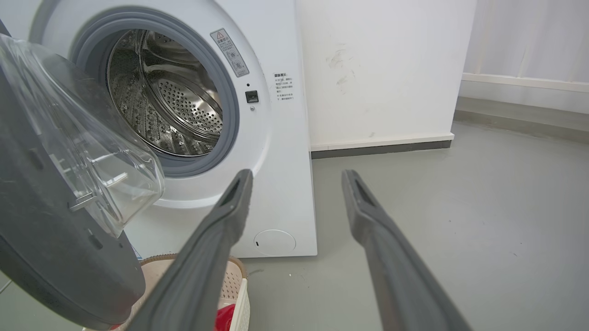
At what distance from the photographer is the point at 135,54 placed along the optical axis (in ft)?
2.440

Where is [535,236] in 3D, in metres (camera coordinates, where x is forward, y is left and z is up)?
(0.634, -0.719, -0.215)

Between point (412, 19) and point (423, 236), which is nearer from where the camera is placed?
point (423, 236)

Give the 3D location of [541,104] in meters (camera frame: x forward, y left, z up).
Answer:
(1.249, -1.458, 0.344)

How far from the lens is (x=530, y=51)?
117.7 cm

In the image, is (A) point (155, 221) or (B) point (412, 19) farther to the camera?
(B) point (412, 19)

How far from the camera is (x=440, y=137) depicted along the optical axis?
1060mm

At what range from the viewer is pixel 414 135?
1077 millimetres

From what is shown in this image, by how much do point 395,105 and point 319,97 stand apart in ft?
1.125

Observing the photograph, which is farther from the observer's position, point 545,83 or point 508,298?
point 545,83

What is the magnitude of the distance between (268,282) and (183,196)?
327 mm

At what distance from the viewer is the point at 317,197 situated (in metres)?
0.904

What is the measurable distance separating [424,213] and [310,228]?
1.471 ft

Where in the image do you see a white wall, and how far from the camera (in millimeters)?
(382, 69), 937 millimeters

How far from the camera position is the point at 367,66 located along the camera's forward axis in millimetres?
936

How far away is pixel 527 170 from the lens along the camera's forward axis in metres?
0.882

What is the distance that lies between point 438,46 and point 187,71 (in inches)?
37.89

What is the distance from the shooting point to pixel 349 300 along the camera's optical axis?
562mm
